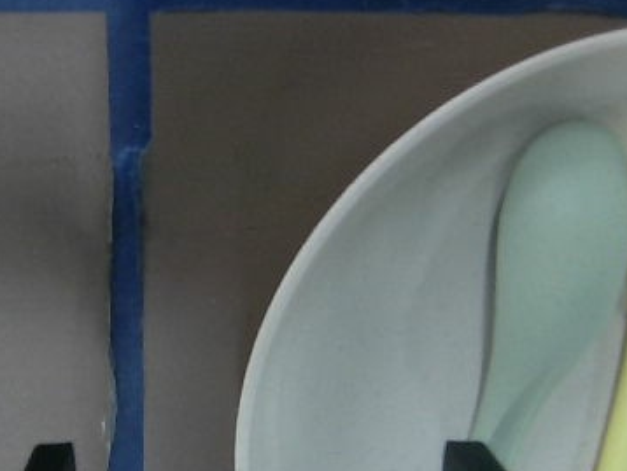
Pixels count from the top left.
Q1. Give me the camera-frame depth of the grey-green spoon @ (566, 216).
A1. Around 0.196 m

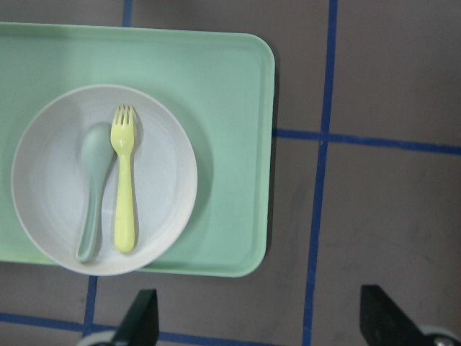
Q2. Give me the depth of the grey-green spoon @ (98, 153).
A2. Around 0.361 m

